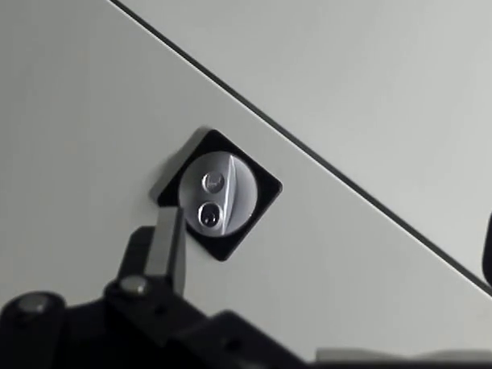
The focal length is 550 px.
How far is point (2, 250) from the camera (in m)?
0.572
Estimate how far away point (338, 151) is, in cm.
49.2
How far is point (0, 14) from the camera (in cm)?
62.9
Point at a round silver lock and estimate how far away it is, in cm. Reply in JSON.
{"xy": [219, 181], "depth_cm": 50.2}
